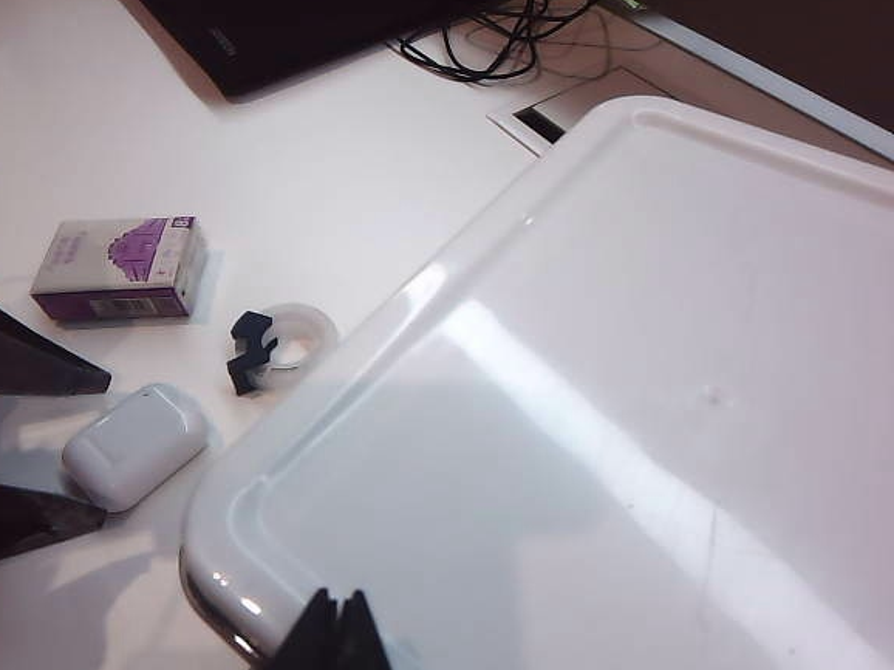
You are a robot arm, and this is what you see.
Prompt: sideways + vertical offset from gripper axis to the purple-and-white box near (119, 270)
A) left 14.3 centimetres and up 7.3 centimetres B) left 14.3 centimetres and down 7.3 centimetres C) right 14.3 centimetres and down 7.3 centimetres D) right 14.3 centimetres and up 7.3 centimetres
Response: B

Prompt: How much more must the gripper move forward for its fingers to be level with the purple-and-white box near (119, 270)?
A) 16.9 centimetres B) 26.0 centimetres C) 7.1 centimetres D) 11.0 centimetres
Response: B

